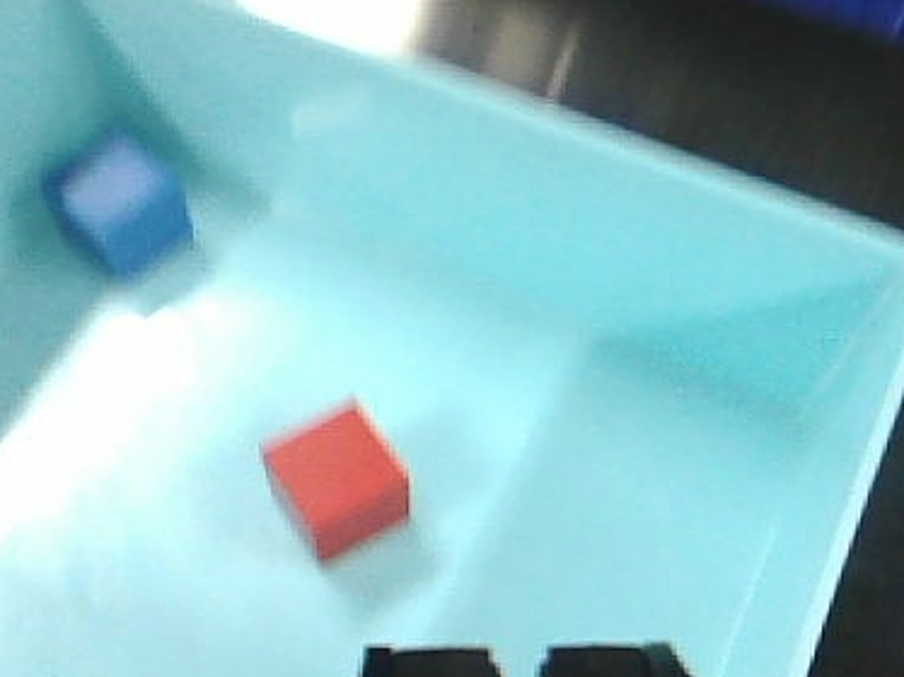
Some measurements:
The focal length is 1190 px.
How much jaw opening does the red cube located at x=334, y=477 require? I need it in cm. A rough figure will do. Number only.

4

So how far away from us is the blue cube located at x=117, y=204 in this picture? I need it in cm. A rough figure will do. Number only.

43

